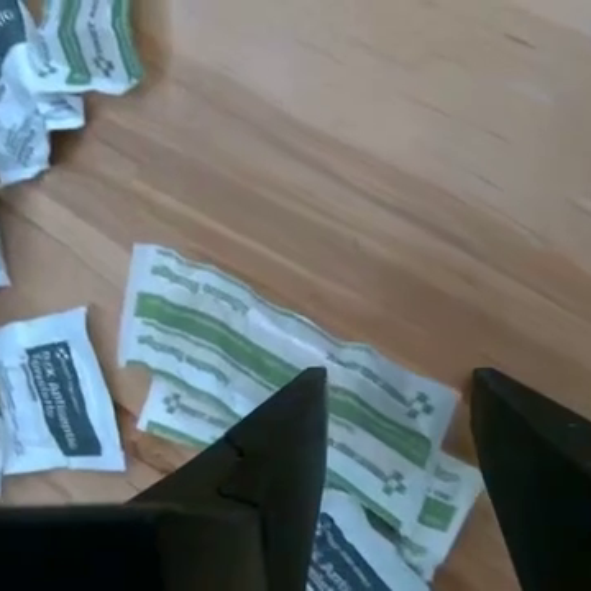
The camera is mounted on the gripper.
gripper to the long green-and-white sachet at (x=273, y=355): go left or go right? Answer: Left.
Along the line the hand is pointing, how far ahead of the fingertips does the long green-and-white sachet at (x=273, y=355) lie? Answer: 0.017 m.
